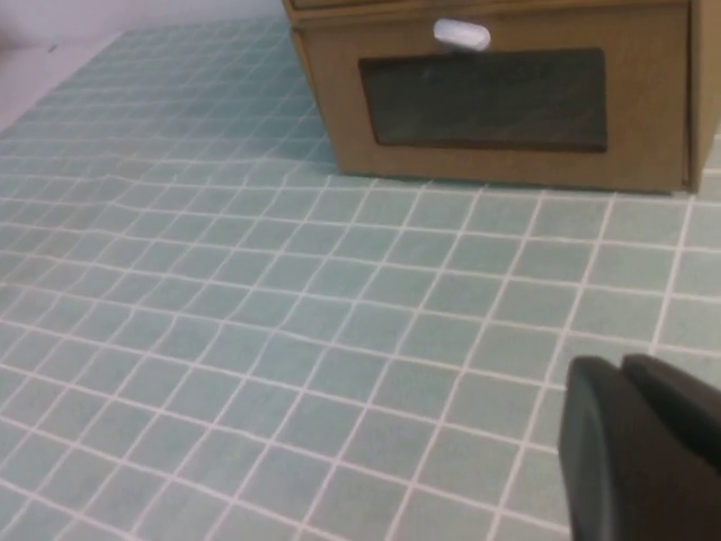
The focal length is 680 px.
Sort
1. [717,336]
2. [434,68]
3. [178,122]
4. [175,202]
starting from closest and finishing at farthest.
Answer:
[717,336], [434,68], [175,202], [178,122]

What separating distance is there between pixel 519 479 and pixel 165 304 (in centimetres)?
32.4

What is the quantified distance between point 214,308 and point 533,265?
9.49 inches

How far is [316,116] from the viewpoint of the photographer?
2.325 ft

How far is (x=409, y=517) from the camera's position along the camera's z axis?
34.7 cm

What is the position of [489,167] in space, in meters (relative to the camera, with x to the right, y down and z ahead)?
(0.104, -0.084, 0.513)

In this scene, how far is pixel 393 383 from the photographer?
41.4cm

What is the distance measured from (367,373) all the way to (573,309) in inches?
5.17

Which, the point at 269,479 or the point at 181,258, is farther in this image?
the point at 181,258

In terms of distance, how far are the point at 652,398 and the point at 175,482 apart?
366mm

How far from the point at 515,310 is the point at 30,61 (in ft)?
3.726

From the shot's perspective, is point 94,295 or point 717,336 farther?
point 94,295

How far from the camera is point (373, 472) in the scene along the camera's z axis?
14.69 inches

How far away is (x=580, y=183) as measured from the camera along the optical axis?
1.582 ft

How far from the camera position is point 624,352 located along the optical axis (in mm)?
378

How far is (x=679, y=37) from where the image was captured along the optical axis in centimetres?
37.7

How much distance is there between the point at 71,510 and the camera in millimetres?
423

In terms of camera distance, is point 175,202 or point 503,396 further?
point 175,202

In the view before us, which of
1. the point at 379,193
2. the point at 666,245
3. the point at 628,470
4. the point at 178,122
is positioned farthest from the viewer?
the point at 178,122

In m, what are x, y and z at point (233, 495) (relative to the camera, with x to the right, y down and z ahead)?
(-0.067, 0.124, 0.391)

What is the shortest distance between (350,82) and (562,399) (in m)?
0.289

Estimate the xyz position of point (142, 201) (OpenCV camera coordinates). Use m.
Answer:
(-0.214, -0.079, 0.699)

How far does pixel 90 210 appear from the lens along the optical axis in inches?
28.36
